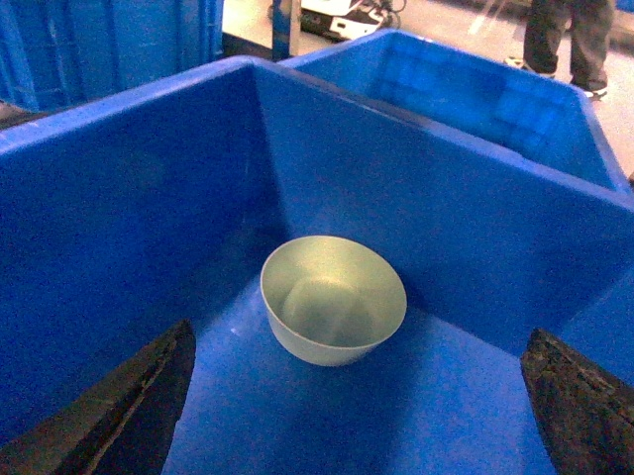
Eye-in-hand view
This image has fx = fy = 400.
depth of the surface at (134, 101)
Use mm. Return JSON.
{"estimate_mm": 230}
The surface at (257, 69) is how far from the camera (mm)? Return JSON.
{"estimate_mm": 321}
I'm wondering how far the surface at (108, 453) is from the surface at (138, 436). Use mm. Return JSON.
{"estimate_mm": 9}
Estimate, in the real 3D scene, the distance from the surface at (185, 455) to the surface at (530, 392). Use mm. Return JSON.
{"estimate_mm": 233}
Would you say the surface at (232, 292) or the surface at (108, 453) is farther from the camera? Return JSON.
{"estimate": "surface at (232, 292)"}
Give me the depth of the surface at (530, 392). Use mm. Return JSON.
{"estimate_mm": 97}
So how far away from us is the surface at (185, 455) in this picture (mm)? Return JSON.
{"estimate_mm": 256}
